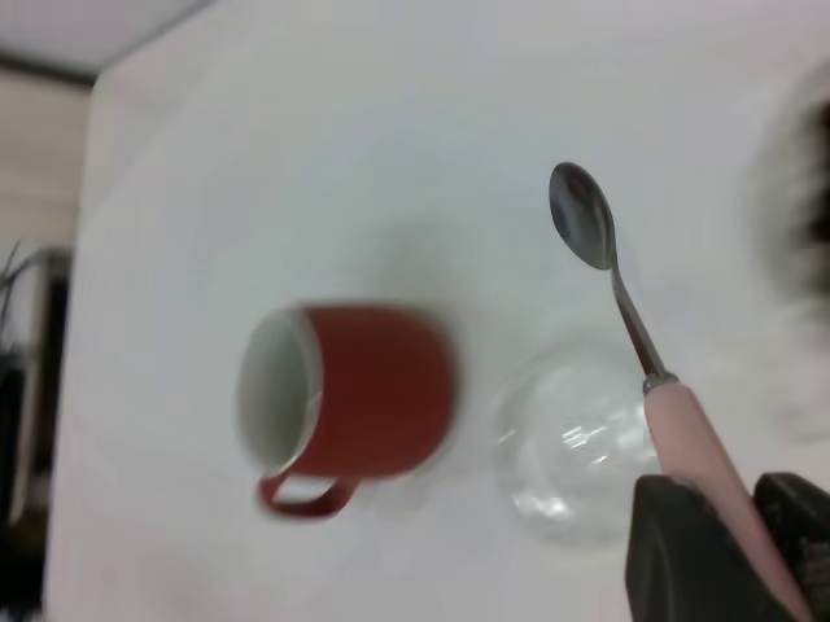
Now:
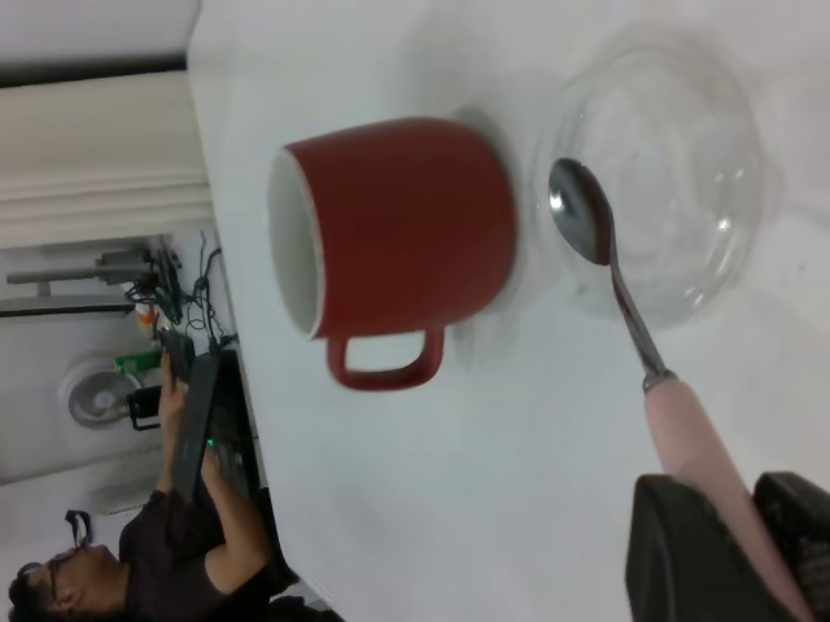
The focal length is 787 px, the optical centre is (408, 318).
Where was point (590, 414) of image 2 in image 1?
[482, 581]
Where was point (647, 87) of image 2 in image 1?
[598, 369]
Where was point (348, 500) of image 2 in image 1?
[171, 574]
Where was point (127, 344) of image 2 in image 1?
out of view
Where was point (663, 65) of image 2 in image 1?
[615, 360]
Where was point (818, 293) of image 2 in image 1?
hidden
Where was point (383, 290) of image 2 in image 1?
[351, 449]
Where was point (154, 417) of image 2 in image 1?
out of view
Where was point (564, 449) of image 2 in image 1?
[448, 600]
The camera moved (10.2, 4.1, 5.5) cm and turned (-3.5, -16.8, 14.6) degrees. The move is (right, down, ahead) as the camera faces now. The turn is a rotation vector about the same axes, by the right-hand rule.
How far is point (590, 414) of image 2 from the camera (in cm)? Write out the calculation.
Match in image 1: (482, 581)
Lens distortion: small
Without the rotation = (482, 581) rotated by (3.5, 16.8, -14.6) degrees = (787, 490)
Disparity in x = 787 - 590 = 197 px
Pixels from centre = 787 - 408 = 379 px
Depth = (focal length * move right - pixels from centre * move ahead) / disparity = (787 * 10.2 - 379 * 5.5) / 197 = (8027.4 - 2084.5) / 197 = 5942.9 / 197 = 30.2 cm
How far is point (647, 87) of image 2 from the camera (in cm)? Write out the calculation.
Match in image 1: (598, 369)
Lens distortion: small
Without the rotation = (598, 369) rotated by (3.5, 16.8, -14.6) degrees = (868, 237)
Disparity in x = 868 - 647 = 221 px
Pixels from centre = 868 - 408 = 460 px
Depth = (focal length * move right - pixels from centre * move ahead) / disparity = (787 * 10.2 - 460 * 5.5) / 221 = (8027.4 - 2530) / 221 = 5497.4 / 221 = 24.9 cm
